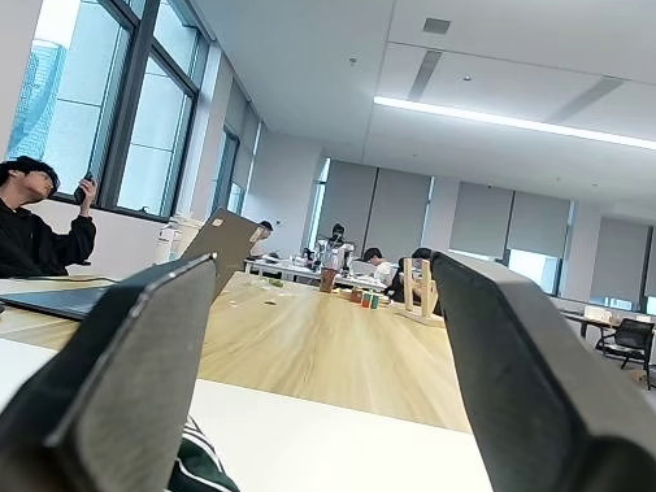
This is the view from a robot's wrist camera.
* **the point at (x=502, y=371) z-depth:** 69 mm
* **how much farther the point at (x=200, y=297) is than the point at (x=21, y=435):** 41 mm
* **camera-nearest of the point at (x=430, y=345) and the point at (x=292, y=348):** the point at (x=292, y=348)
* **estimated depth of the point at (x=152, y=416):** 68 mm
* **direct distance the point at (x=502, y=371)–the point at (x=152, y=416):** 61 mm
